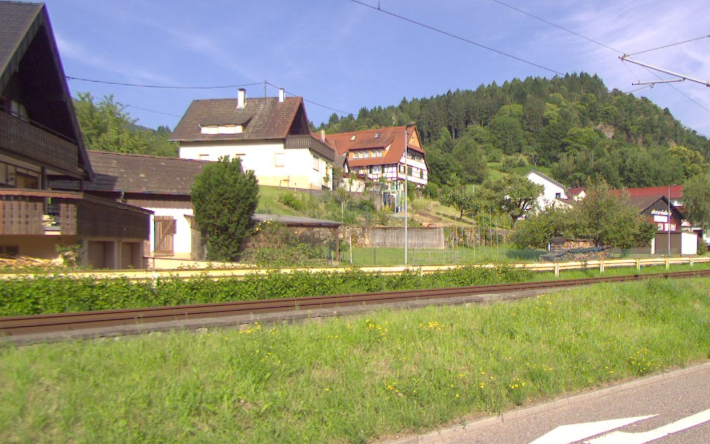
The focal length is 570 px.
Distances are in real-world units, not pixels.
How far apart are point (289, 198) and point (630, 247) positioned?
29.7m

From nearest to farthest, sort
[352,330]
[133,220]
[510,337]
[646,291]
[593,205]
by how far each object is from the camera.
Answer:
[352,330] < [510,337] < [646,291] < [133,220] < [593,205]

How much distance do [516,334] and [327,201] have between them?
1528 inches

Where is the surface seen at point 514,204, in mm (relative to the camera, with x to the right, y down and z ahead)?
(18045, -1893, 62590)

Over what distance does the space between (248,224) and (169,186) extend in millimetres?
4767

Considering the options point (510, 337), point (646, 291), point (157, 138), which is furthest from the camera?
point (157, 138)

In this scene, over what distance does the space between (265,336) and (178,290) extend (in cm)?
776

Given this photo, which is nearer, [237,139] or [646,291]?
[646,291]

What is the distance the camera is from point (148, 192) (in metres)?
30.2

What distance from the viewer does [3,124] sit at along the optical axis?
19216 mm

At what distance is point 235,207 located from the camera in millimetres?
28019

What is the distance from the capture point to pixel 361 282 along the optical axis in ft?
52.5

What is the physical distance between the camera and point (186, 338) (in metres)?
5.61

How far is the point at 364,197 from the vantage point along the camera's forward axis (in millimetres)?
51267

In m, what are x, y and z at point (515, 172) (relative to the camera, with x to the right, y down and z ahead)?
(18.16, -5.40, 62.88)

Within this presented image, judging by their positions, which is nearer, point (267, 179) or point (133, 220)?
point (133, 220)

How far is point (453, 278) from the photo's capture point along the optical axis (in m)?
18.2

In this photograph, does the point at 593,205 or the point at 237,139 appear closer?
the point at 593,205

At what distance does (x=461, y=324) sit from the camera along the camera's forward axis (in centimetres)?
725

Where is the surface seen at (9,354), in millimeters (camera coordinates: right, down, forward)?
(-2822, 1057, 4958)

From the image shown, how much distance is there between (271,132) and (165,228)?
2938 centimetres

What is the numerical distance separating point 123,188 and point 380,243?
19.1 meters

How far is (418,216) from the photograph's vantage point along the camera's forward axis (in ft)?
182
